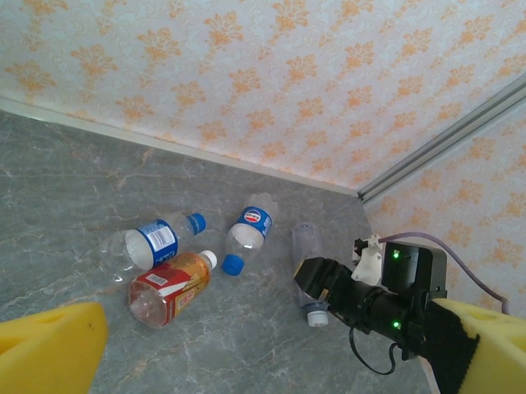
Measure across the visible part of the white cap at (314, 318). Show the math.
True size: about 3.3 cm
Edges: (307, 320), (327, 317)
Size in the image = sqrt((327 - 307)^2 + (320 - 317)^2) = 20 px
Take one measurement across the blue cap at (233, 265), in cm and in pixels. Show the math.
True size: about 3.1 cm
Edges: (223, 260), (242, 269)
Size in the image = sqrt((242 - 223)^2 + (269 - 260)^2) = 21 px
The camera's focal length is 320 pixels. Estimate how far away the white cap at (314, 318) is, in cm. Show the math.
Depth = focal length * true size / size in the image = 320 * 3.3 / 20 = 52.8 cm
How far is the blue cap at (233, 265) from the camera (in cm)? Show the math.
Depth = focal length * true size / size in the image = 320 * 3.1 / 21 = 47.2 cm
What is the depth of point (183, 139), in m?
0.613
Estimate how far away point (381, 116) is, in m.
0.656
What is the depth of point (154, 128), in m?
0.577
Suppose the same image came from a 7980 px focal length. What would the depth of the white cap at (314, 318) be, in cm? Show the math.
Depth = focal length * true size / size in the image = 7980 * 3.3 / 20 = 1316.7 cm
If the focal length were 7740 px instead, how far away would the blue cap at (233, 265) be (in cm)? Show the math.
Depth = focal length * true size / size in the image = 7740 * 3.1 / 21 = 1142.6 cm
